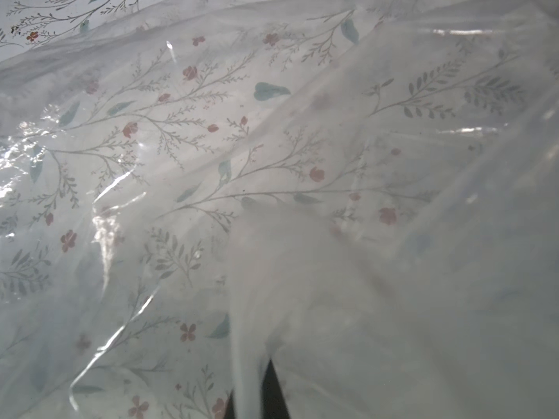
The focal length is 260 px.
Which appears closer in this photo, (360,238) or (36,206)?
(360,238)

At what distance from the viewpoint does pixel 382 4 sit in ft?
0.793

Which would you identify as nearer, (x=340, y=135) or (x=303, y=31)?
(x=340, y=135)

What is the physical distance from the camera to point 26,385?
0.171 m

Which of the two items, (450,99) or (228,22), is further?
(228,22)

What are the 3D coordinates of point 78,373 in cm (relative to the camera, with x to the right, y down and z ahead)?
(-14.4, 11.0, 17.1)

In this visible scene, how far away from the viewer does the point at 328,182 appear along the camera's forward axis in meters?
0.198

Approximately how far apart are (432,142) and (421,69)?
6.0 cm

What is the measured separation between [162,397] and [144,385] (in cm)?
1.5

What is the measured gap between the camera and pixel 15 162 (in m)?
0.232

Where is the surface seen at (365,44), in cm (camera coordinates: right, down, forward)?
(7.0, -12.8, 23.2)

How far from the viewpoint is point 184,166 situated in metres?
0.213

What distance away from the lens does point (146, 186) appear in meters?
0.211

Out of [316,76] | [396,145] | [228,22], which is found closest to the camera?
[396,145]

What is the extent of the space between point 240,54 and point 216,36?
34mm

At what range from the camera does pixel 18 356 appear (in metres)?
0.177

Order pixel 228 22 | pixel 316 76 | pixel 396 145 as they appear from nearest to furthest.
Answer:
pixel 396 145, pixel 316 76, pixel 228 22

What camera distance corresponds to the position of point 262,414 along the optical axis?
0.065m

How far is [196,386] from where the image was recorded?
0.163m

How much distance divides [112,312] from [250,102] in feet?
0.623

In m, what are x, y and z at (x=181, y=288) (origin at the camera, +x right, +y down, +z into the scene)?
(-0.072, 0.054, 0.183)

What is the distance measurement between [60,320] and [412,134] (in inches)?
11.58

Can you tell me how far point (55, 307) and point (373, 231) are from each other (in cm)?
24.4
